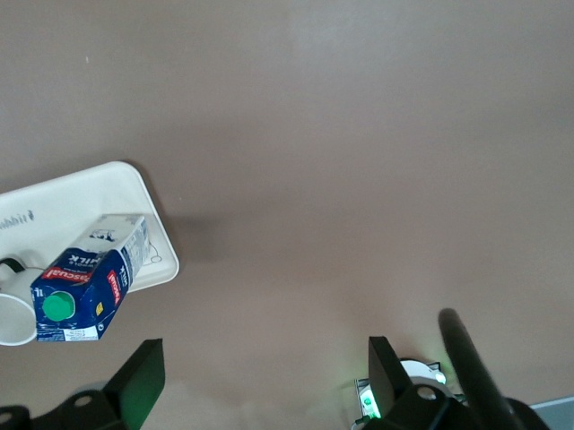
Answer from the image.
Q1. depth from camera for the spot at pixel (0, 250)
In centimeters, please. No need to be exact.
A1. Roughly 57 cm.

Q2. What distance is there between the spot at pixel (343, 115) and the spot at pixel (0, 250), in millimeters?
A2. Roughly 600 mm.

